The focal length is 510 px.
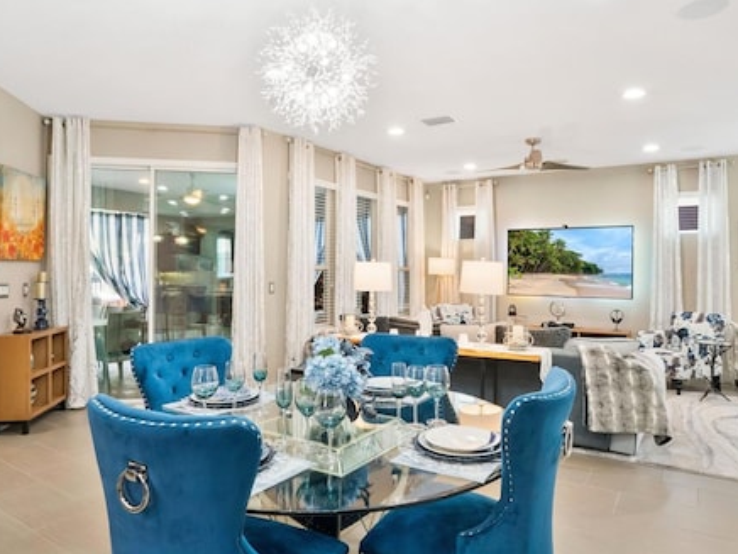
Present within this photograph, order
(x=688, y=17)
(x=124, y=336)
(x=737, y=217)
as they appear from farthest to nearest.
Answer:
(x=737, y=217)
(x=124, y=336)
(x=688, y=17)

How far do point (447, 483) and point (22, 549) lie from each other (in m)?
2.38

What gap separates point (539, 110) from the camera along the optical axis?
185 inches

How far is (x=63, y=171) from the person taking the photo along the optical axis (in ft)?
16.5

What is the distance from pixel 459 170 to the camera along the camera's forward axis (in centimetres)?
754

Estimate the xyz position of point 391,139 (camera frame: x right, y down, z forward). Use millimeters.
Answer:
(271, -1594, 5851)

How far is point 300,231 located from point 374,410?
3.84m

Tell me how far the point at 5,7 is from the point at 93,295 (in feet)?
9.84

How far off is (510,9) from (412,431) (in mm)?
2386

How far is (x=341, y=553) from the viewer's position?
5.59ft

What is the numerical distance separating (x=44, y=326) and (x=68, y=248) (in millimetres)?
787

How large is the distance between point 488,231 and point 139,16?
6.15 meters

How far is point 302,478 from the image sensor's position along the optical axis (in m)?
1.63

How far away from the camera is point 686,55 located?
342cm

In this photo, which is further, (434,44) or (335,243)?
(335,243)

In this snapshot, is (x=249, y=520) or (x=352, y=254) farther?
(x=352, y=254)

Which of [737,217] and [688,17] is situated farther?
[737,217]

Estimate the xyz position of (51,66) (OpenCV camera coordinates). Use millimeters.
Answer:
(-2370, -1574, 3834)

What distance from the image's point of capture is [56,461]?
3811mm

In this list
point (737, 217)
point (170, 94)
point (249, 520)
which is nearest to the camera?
point (249, 520)

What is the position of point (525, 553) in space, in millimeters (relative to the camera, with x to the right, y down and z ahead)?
(481, 844, 1562)

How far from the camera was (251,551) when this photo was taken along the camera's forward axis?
1.34 meters

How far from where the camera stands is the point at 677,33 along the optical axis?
3099mm
